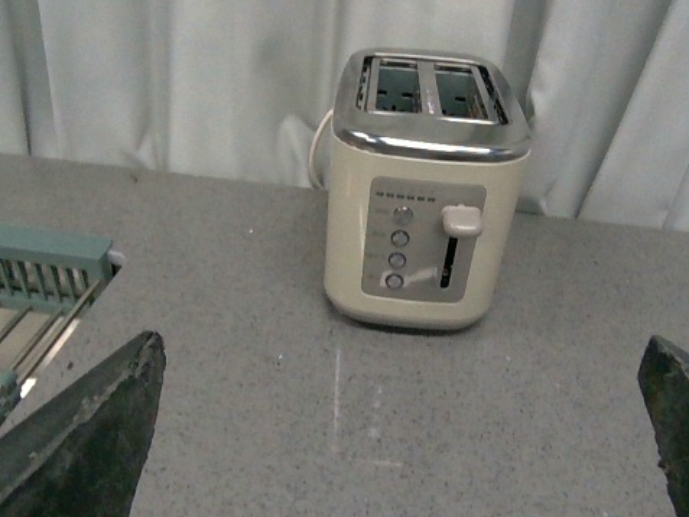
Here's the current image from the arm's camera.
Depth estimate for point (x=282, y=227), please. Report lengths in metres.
0.630

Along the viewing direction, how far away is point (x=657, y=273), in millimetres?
607

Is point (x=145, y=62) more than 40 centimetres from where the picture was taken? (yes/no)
Yes

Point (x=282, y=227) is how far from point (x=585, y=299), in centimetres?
31.9

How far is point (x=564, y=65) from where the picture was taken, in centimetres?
56.1

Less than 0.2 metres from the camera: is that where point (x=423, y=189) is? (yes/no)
No

